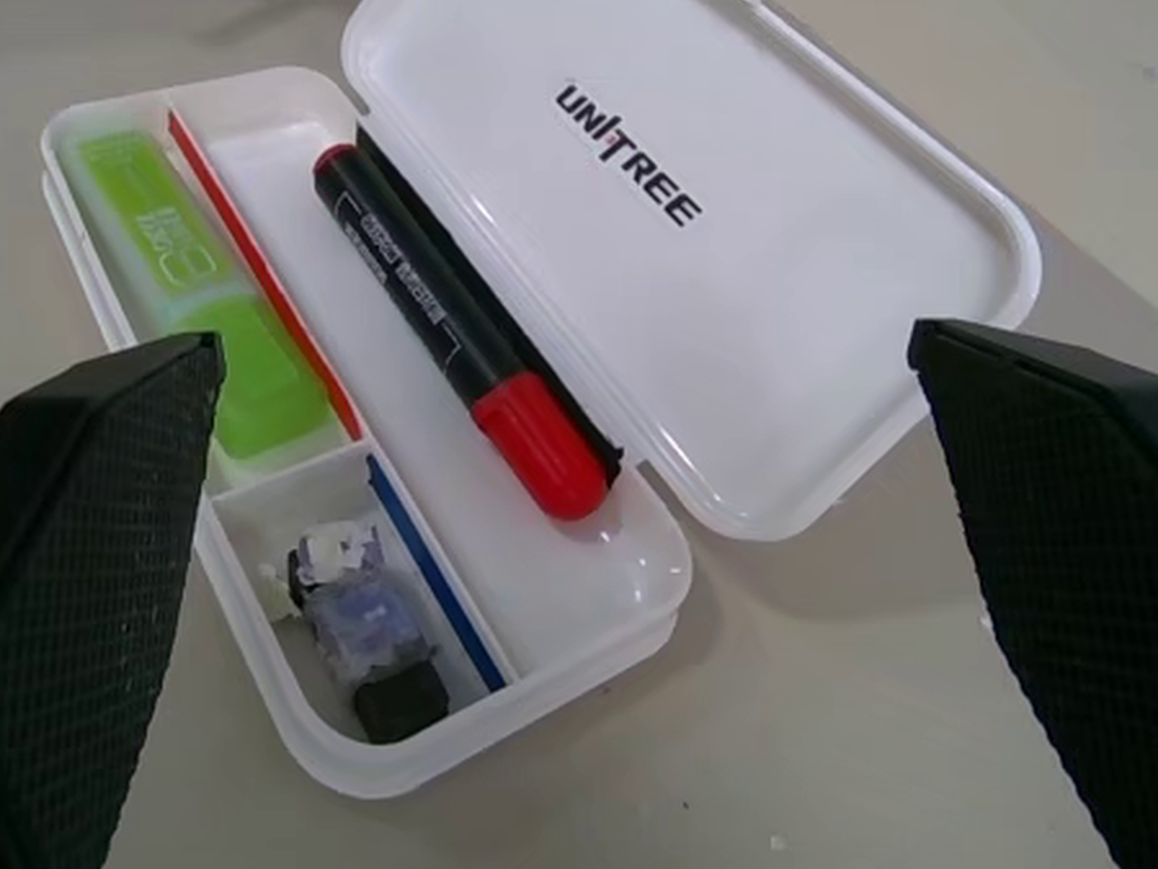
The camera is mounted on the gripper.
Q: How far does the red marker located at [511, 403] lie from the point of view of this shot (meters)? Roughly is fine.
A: The depth is 0.23 m.
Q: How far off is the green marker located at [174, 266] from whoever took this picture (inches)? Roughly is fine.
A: Maybe 10 in.
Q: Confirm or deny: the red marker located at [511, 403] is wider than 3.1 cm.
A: no
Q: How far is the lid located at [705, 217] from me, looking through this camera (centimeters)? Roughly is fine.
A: 25 cm or so.
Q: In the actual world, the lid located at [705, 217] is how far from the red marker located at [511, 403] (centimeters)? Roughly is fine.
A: About 7 cm.
